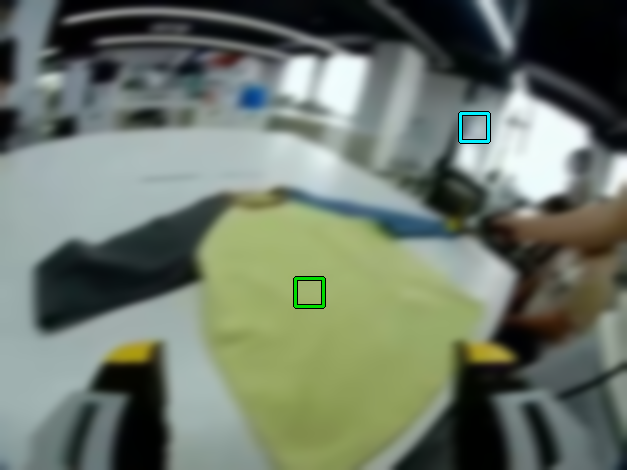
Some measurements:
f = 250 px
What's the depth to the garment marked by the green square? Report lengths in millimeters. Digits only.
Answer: 279
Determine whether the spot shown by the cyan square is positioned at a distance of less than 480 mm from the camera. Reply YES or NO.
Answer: NO.
